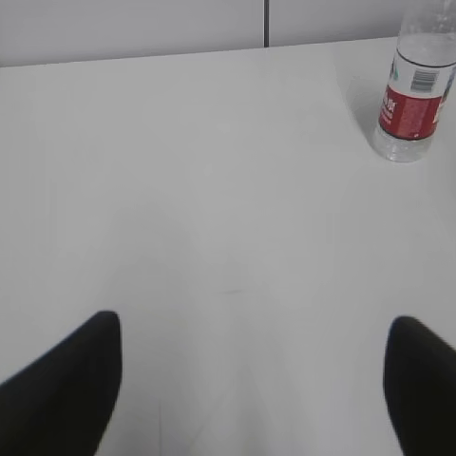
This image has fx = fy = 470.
**Question:** The bottle at 437,26: how do the jaws need to move on all three axes to get there?
**Answer:** I'd say 16.0 cm to the right, 8.0 cm up and 34.4 cm forward.

